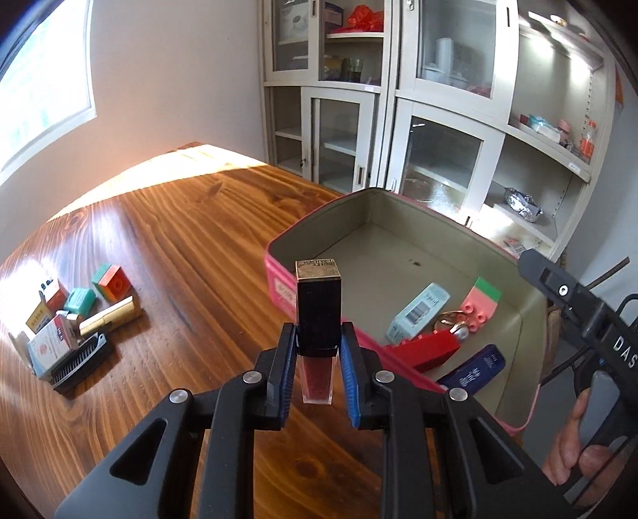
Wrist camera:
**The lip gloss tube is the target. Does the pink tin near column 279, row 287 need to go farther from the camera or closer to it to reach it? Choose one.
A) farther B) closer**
B

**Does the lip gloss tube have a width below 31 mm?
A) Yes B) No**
A

